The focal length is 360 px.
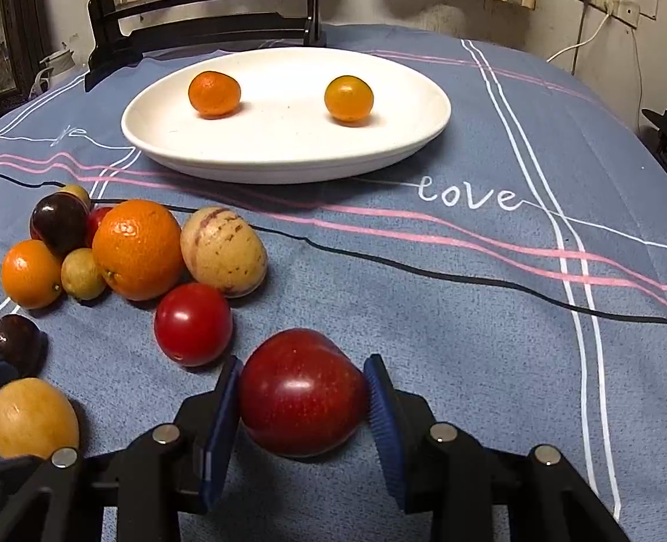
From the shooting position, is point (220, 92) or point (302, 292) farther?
point (220, 92)

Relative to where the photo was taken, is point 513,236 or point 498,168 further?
point 498,168

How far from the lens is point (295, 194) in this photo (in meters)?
0.21

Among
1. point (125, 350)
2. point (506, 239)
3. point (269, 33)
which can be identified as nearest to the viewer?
point (125, 350)

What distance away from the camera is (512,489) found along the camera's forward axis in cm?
6.4

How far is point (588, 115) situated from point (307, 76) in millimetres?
331

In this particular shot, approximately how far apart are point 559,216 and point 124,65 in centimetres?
63.0

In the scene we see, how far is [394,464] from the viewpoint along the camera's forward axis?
3.01 inches

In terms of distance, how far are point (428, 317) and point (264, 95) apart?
0.847 ft

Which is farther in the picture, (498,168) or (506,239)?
(498,168)

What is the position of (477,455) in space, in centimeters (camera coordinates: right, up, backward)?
(3.3, -4.1, -6.9)

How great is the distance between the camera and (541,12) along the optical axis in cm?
71.5

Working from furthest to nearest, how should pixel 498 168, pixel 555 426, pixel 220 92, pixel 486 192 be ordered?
pixel 220 92 → pixel 498 168 → pixel 486 192 → pixel 555 426

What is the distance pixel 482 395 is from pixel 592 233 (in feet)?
0.46

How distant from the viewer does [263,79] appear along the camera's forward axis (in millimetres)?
322

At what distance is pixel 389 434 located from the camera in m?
0.08

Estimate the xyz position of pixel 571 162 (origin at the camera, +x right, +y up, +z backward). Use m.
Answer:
(0.198, 0.089, -0.240)

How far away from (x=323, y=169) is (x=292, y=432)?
13.0 cm

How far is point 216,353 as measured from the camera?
0.13 m

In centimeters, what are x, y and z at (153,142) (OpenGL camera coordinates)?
(-13.3, 9.7, -23.1)

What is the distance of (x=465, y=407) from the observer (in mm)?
122

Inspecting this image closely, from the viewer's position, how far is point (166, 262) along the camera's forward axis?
140mm

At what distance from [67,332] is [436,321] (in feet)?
0.57
